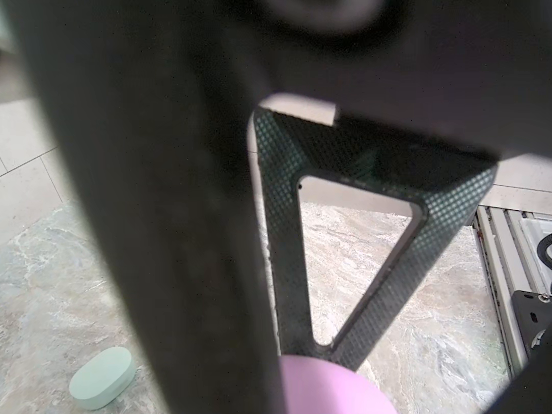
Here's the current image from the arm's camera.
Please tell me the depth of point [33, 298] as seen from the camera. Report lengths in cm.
About 45.4 centimeters from the camera.
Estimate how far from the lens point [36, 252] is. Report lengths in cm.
About 53.1 centimeters from the camera.
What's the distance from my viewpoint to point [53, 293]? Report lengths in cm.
It's roughly 46.0 centimeters from the lens.
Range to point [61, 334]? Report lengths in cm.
Looks like 40.2 centimeters.
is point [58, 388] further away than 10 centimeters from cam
yes
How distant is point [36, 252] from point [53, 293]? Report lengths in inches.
Just about 4.1 inches.
